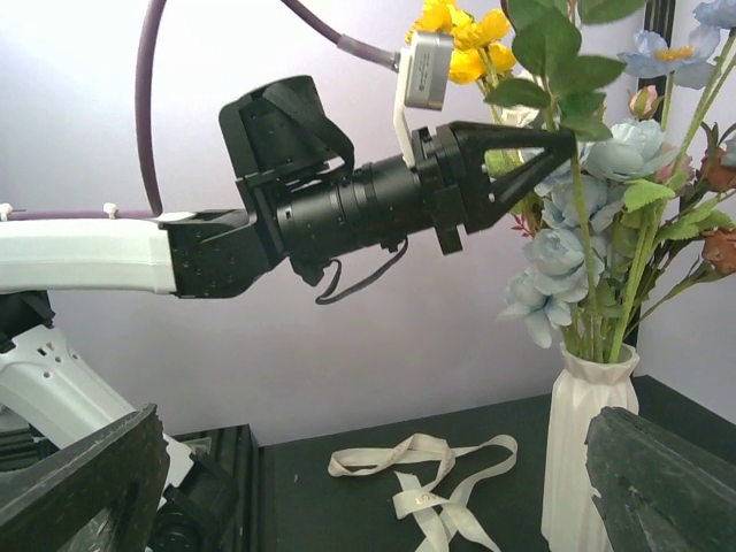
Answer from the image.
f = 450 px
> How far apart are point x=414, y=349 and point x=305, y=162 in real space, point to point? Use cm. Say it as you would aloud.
Fifty-five centimetres.
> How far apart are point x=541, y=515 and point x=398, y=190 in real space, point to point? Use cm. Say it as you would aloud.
Forty-seven centimetres.
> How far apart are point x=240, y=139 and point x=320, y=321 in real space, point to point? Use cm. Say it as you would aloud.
Forty-seven centimetres.
